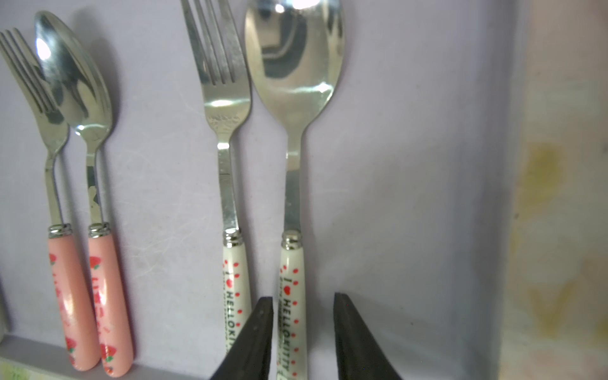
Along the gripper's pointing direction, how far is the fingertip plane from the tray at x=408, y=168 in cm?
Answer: 1.4 cm
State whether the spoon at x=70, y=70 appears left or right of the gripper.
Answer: Left
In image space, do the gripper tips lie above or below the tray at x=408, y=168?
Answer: Below
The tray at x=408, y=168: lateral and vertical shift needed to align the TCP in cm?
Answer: Right: 4.1 cm and up: 5.7 cm
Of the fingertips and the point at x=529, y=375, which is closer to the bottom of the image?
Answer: The point at x=529, y=375
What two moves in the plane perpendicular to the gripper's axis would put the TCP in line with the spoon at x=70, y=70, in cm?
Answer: Left: 10.5 cm and up: 8.9 cm
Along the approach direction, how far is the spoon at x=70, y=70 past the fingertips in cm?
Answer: 4.4 cm
